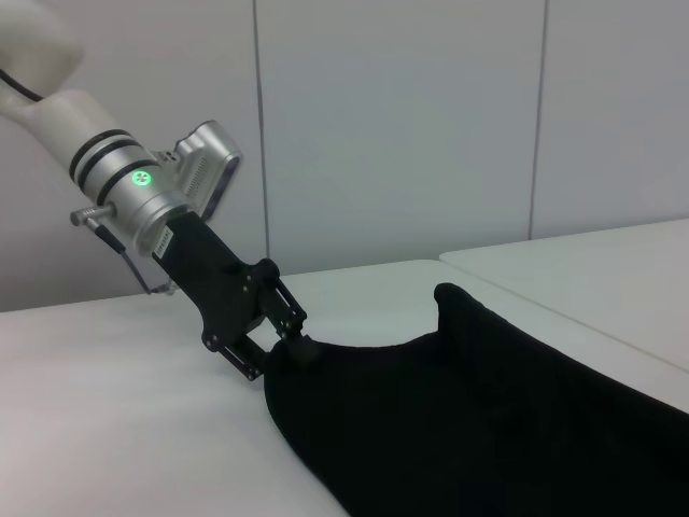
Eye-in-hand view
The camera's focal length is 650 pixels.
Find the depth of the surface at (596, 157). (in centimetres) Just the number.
96.7

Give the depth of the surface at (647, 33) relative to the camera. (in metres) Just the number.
0.937

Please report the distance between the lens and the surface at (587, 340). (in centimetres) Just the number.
58.5

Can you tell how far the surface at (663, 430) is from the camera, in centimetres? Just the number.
40.2

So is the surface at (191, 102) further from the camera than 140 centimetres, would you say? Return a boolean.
False

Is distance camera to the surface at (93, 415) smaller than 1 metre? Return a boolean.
True

